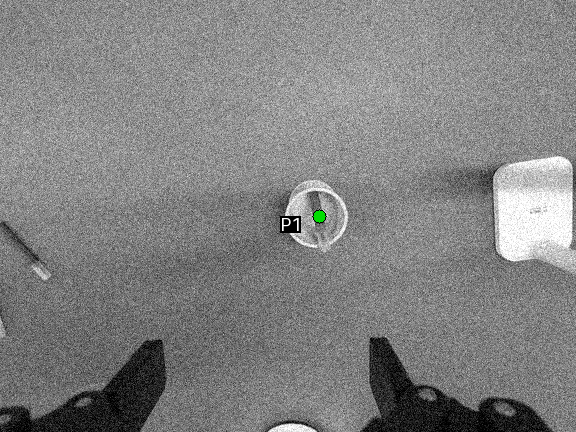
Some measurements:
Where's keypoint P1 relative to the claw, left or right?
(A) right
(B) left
A
